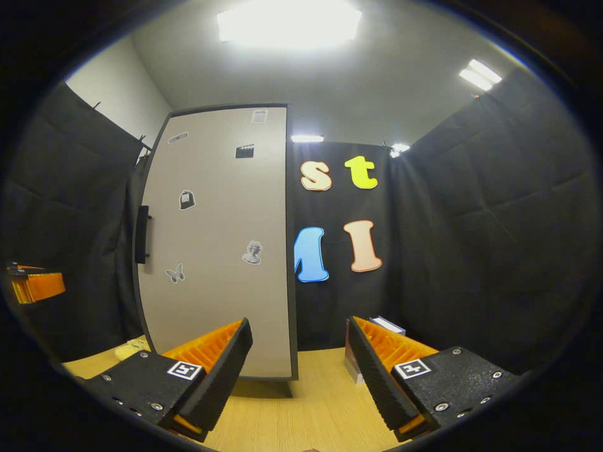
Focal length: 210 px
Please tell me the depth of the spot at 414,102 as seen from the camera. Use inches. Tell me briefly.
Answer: From the lens, the spot at 414,102 is about 65.8 inches away.
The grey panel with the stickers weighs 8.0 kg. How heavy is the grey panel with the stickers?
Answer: It weighs 8.0 kg.
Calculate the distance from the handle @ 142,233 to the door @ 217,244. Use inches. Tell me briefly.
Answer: Between the handle @ 142,233 and the door @ 217,244, the distance is 7.6 inches.
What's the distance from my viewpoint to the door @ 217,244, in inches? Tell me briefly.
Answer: In this image, the depth of the door @ 217,244 is roughly 14.9 inches.
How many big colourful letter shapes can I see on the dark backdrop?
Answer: There are four letter shapes, including the partly hidden blue one.
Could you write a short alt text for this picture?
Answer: A robot gripper with orange fingers faces a grey panel with stickers and some colourful letters on a black backdrop.
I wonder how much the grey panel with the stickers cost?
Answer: I can't tell its price from a photo.
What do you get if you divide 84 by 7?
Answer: 12
